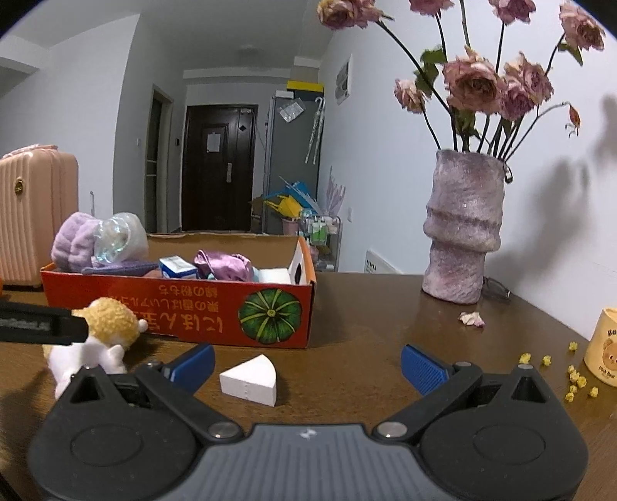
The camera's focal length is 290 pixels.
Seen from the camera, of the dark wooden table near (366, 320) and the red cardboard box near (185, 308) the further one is the dark wooden table.
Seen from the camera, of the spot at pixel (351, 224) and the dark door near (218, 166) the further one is the dark door near (218, 166).
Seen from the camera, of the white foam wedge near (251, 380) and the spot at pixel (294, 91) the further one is the spot at pixel (294, 91).
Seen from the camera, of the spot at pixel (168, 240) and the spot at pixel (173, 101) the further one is the spot at pixel (173, 101).
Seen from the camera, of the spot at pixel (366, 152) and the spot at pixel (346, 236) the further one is the spot at pixel (346, 236).
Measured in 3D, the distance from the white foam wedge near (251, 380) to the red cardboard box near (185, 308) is 0.1 m.
